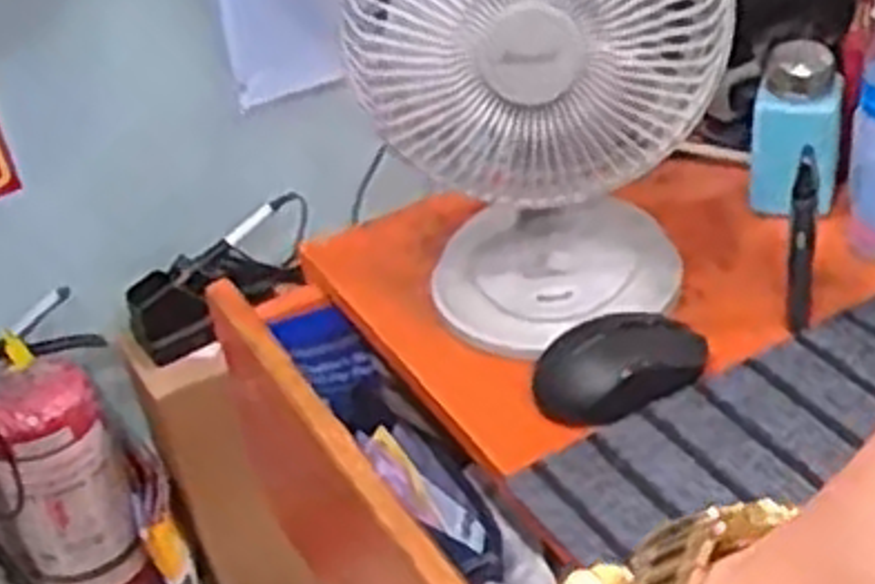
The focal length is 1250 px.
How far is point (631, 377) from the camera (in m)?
0.672
